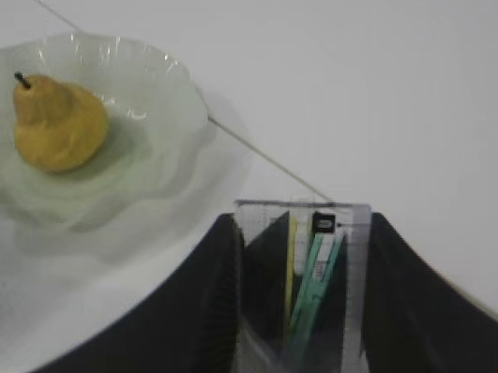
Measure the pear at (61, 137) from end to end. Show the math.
Actual size ≈ 7.4 cm
Opposite edges: (60, 82), (63, 172)
Size in the image = sqrt((63 - 60)^2 + (172 - 82)^2) = 90 px
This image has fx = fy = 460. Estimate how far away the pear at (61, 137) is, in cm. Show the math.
Depth = focal length * actual size / size in the image = 460 * 7.4 / 90 = 37.8 cm
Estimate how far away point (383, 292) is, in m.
0.088
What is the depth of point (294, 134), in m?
0.467
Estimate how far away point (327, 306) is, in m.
0.110
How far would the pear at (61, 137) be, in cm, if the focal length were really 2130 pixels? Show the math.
Depth = focal length * actual size / size in the image = 2130 * 7.4 / 90 = 175.1 cm
